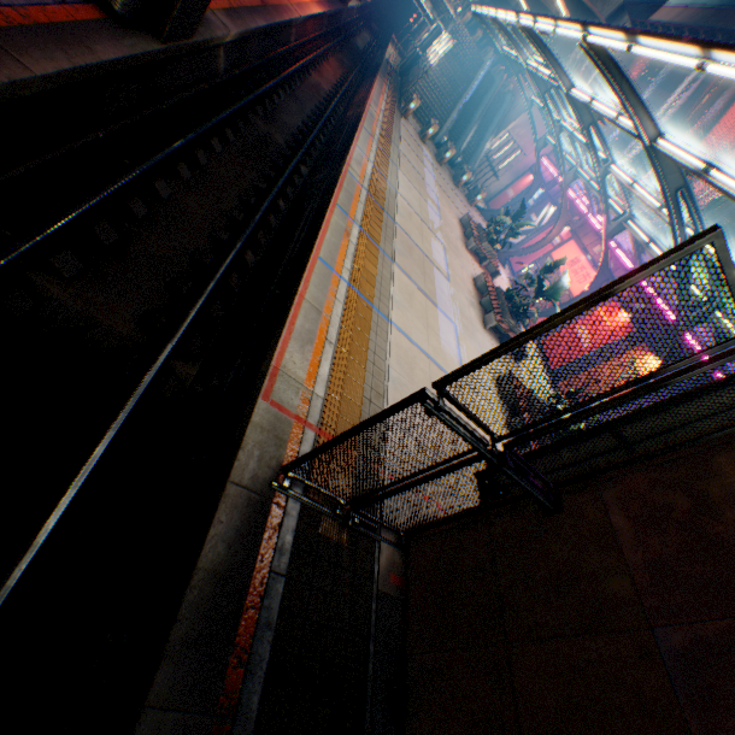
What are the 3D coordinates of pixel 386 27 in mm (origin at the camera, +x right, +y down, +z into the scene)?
(3044, -55296, 63721)

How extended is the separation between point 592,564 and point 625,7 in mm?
44967

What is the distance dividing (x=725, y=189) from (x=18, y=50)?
38.3 feet

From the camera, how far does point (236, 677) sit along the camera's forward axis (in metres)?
3.59

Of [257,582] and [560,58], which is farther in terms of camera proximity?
[560,58]

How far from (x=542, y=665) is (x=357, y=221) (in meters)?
10.7

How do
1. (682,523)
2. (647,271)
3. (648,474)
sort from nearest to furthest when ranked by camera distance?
(647,271) → (682,523) → (648,474)

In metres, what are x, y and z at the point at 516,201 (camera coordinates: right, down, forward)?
(13.17, -14.64, 34.17)

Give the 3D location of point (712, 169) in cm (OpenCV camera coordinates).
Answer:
(709, -407, 787)

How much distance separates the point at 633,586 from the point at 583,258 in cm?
2449

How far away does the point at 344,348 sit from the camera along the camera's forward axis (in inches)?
298

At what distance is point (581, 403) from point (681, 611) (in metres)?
2.04

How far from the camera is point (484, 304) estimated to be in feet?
56.6

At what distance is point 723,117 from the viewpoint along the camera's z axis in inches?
859

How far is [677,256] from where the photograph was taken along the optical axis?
8.68 feet

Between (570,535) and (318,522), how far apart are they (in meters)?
3.11

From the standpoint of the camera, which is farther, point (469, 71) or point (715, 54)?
point (469, 71)

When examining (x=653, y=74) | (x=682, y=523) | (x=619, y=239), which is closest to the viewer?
(x=682, y=523)

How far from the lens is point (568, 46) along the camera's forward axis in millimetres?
35108

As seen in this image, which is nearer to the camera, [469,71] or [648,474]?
[648,474]

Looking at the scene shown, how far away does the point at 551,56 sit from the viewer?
46.4ft

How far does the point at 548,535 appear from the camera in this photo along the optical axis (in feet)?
15.1

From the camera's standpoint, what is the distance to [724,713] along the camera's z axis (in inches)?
114
